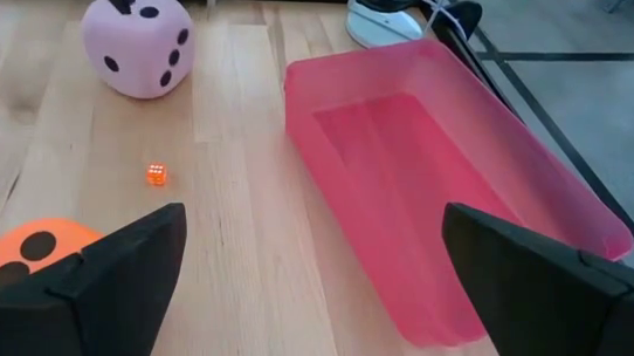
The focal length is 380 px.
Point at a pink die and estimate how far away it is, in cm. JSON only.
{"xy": [138, 43], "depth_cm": 33.1}
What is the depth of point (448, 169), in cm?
38.1
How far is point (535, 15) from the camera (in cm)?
235.7
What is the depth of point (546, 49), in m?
2.14
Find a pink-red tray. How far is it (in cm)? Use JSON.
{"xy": [414, 144], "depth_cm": 39.5}
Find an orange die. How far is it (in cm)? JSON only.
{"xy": [157, 170], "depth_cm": 32.0}
